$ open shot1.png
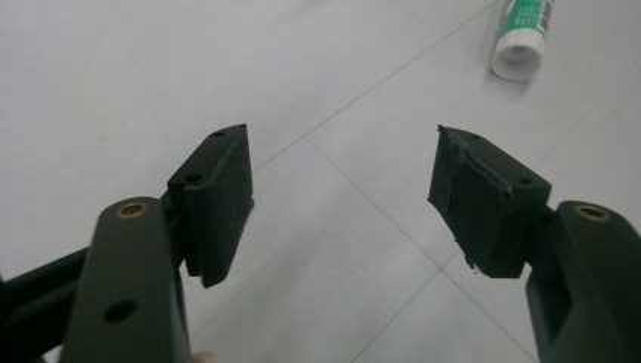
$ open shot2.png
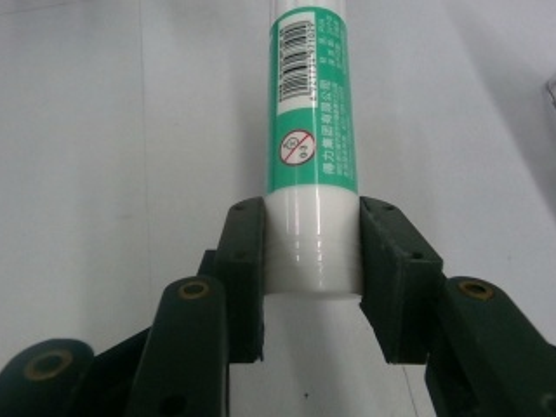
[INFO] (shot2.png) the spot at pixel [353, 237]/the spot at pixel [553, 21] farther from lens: spot at pixel [553, 21]
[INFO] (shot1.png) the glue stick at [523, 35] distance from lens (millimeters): 177
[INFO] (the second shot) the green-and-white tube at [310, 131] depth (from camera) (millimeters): 85
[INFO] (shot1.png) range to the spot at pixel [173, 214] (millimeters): 81
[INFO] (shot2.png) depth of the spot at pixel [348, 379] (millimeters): 138
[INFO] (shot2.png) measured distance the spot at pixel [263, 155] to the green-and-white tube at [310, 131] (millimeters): 93
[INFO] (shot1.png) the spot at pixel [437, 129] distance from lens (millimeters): 177
